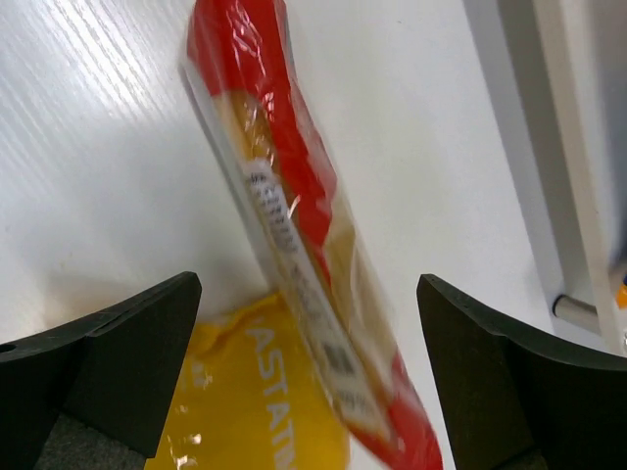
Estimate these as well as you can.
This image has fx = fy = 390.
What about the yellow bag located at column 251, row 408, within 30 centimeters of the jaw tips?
Yes.
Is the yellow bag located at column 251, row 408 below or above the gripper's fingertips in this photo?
Below.
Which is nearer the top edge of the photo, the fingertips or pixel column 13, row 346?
The fingertips.
